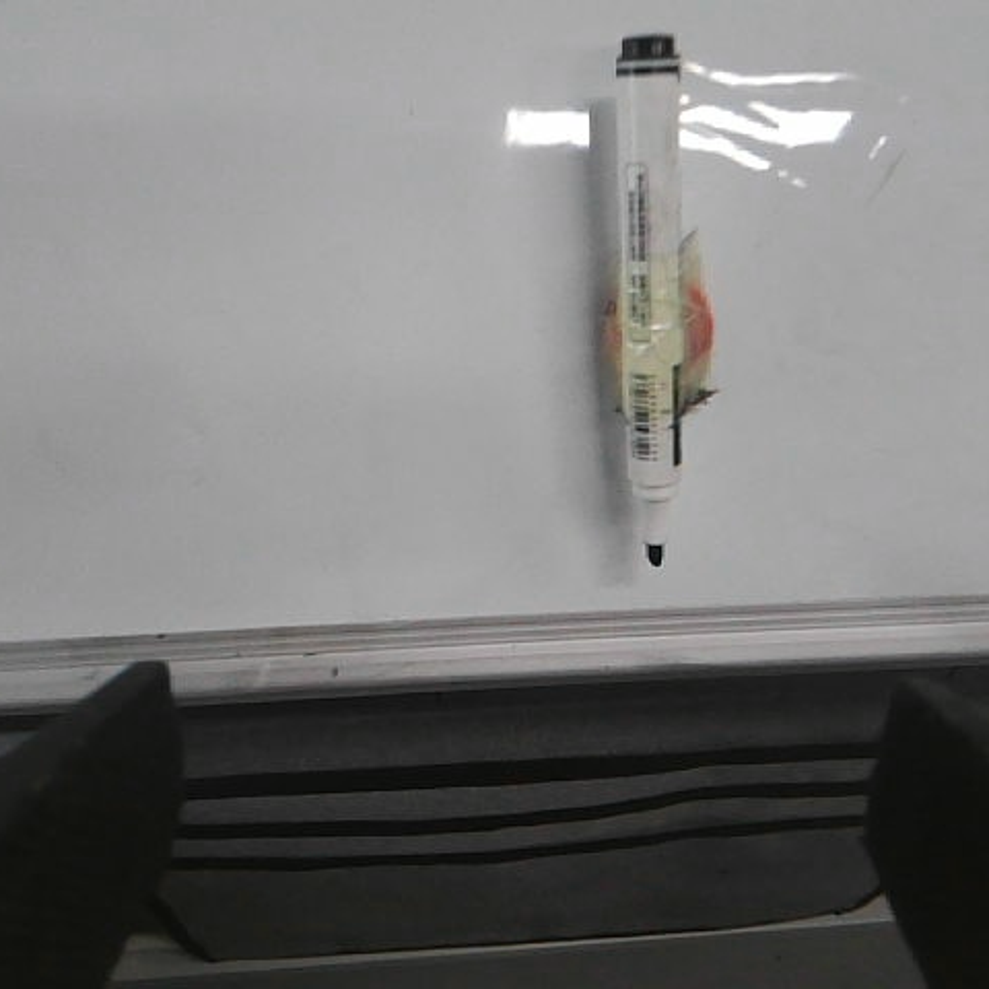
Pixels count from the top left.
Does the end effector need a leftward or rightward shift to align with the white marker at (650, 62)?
right

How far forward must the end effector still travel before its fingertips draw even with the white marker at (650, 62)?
15.5 centimetres

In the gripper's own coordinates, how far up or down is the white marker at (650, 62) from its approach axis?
7.4 centimetres up

